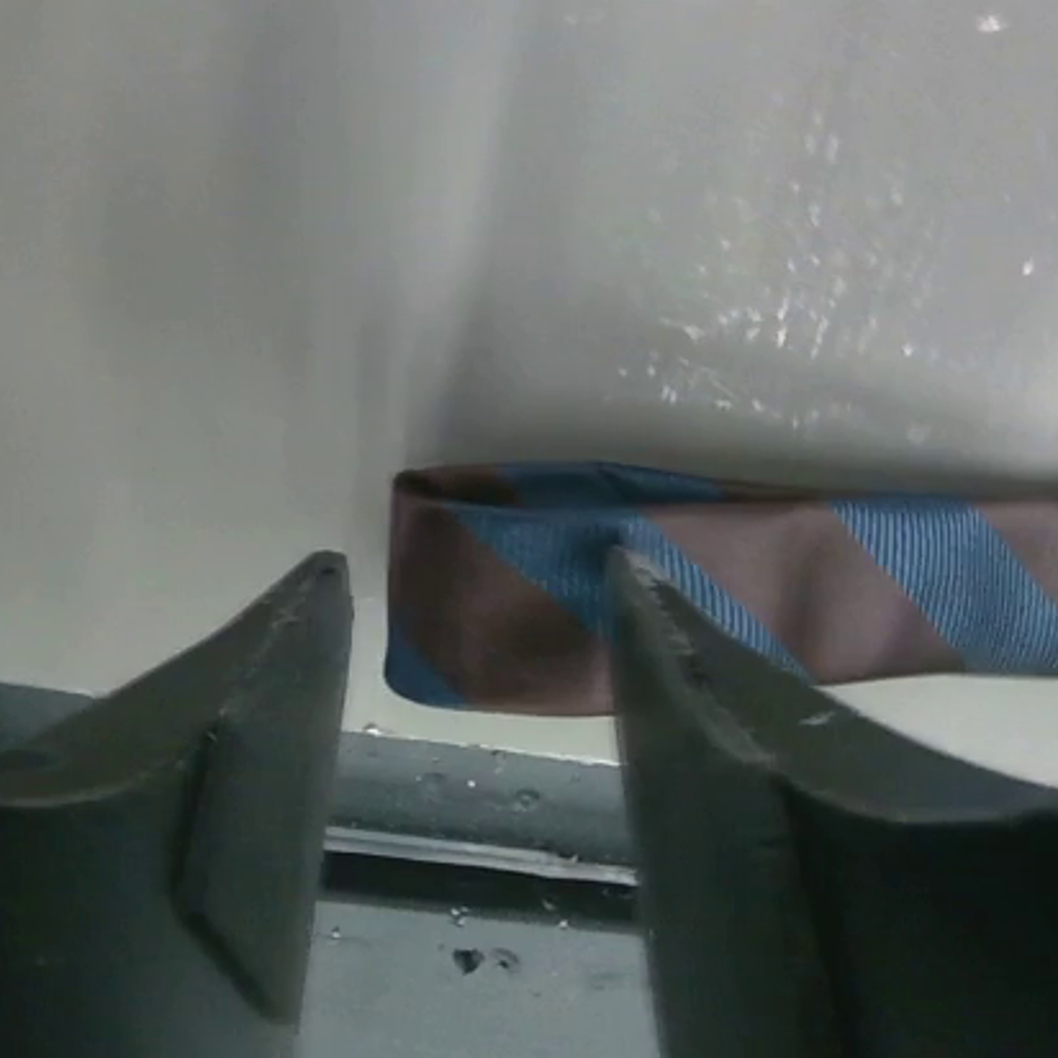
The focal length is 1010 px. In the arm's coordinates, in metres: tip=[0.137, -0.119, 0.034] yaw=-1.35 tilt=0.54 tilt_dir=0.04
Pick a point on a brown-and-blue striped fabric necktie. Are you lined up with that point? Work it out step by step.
Brown-and-blue striped fabric necktie: at (851, 589)
Spot straight below the gripper: (472, 566)
Offset right in the image ≈ 0.066 m
Offset up in the image ≈ -0.014 m
Image right, in the arm's axes = (cos(yaw), sin(yaw)) = (cos(-1.35), sin(-1.35)) = (0.219, -0.976)
Image up, in the arm's axes = (-sin(yaw), cos(yaw)) = (0.976, 0.219)
Move = offset right · image right + offset up · image up = 0.066 · (0.219, -0.976) + (-0.014) · (0.976, 0.219) = (0.001, -0.067) m
Goal = tip + move = (0.137, -0.119) + (0.001, -0.067) = (0.138, -0.186) m
Distance to move = √(0.001² + (-0.067)²) = 0.067 m
Lined up (within 0.02 m)? 0.067 ≥ 0.02, so no
